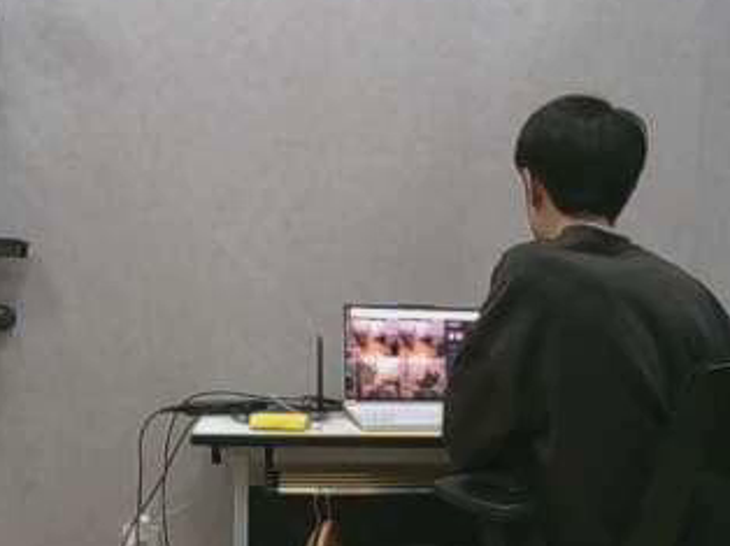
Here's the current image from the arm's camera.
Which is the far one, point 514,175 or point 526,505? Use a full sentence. Comparing point 514,175 with point 526,505, the object at greater depth is point 514,175.
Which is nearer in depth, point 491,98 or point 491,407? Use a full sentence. Looking at point 491,98 and point 491,407, what sits nearer the lens is point 491,407.
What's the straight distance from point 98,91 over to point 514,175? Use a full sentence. Point 514,175 lies at a distance from point 98,91 of about 1.04 m.
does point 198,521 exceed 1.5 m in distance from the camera yes
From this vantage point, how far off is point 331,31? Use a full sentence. Measured from the camera, point 331,31 is 2.36 m away.
